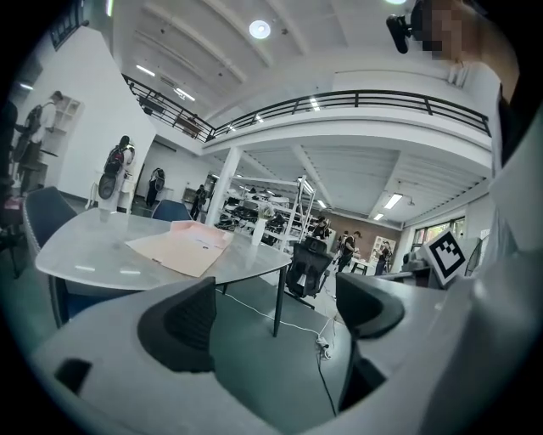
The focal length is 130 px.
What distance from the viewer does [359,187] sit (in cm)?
339.9

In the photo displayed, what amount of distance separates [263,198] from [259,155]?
198.8cm

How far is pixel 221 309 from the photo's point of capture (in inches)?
39.05

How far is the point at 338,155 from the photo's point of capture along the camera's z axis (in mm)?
2377

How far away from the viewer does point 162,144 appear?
3.557 metres

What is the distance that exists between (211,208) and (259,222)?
2.369 m

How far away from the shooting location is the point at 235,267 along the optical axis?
1.689 ft

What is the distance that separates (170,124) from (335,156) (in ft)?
17.828

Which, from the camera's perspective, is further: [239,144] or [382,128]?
[239,144]

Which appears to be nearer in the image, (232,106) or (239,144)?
(239,144)

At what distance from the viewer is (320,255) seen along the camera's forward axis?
1.501 meters

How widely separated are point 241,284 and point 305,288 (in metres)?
0.834

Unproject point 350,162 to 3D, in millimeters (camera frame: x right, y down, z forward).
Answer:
(1663, -1148, 2449)

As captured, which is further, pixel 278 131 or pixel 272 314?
pixel 278 131

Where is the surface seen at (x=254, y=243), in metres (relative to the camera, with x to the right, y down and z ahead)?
(-0.148, 0.213, 0.947)

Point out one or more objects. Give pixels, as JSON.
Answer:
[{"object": "mezzanine railing", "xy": [356, 101]}]

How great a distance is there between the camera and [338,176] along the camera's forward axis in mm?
3282

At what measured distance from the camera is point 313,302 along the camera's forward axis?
6.465ft
